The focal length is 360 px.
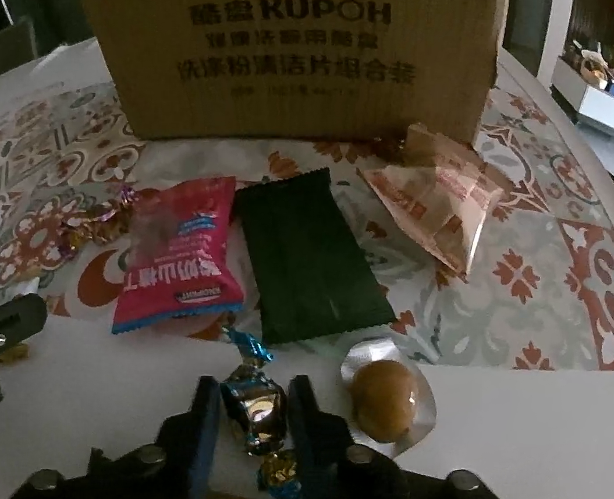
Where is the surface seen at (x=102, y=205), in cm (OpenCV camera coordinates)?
(-10.9, -2.6, 17.0)

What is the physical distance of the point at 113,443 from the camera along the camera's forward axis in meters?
0.107

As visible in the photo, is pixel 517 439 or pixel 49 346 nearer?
pixel 517 439

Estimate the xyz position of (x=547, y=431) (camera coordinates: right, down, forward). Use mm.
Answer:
(103, 69, 109)

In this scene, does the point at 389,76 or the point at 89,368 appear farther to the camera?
the point at 389,76

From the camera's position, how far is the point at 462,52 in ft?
0.504

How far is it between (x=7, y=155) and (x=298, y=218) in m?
0.317

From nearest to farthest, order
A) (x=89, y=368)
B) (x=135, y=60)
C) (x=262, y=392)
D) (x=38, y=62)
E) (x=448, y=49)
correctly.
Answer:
(x=262, y=392), (x=89, y=368), (x=448, y=49), (x=135, y=60), (x=38, y=62)

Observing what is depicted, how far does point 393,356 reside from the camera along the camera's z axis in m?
0.130

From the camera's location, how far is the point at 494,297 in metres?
0.149

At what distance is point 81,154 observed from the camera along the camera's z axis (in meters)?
0.234

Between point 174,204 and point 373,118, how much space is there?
12.2 cm

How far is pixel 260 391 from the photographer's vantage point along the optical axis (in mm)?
105

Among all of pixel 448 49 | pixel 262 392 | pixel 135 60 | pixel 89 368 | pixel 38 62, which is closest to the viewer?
pixel 262 392

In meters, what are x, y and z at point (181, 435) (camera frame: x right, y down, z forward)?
(-0.031, 0.047, 0.079)

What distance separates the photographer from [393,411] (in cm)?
10.7

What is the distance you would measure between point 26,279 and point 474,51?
27.3cm

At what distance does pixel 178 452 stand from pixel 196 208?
11.0 cm

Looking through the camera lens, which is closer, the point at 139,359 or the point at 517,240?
the point at 139,359

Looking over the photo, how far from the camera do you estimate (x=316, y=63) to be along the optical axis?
175 mm

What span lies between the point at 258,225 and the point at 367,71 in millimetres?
102

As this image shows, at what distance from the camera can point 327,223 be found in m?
0.162

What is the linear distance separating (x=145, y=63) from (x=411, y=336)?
0.204 metres
